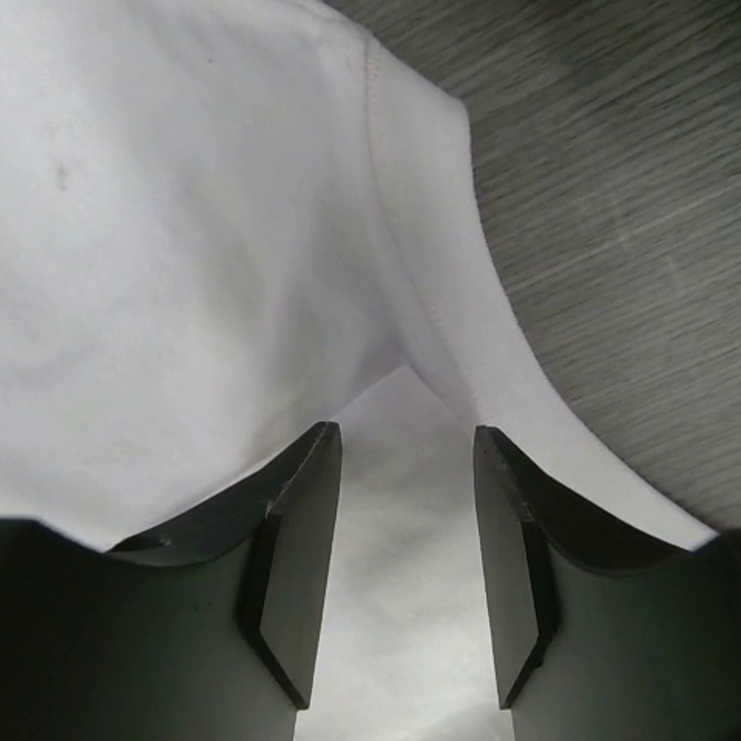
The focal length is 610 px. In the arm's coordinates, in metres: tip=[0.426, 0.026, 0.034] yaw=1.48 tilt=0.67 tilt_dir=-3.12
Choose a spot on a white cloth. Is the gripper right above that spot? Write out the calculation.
White cloth: at (198, 212)
Spot straight below the gripper: (409, 424)
Error right in the image ≈ -0.054 m
Error up in the image ≈ 0.055 m
Image right, in the arm's axes = (cos(yaw), sin(yaw)) = (cos(1.48), sin(1.48)) = (0.091, 0.996)
Image up, in the arm's axes = (-sin(yaw), cos(yaw)) = (-0.996, 0.091)
Move = error right × image right + error up × image up = -0.054 × (0.091, 0.996) + 0.055 × (-0.996, 0.091) = (-0.060, -0.049) m
New position = tip + move = (0.426, 0.026) + (-0.060, -0.049) = (0.366, -0.023) m
Length of the move = √((-0.060)² + (-0.049)²) = 0.077 m
Lined up (within 0.02 m)? 0.077 ≥ 0.02, so no
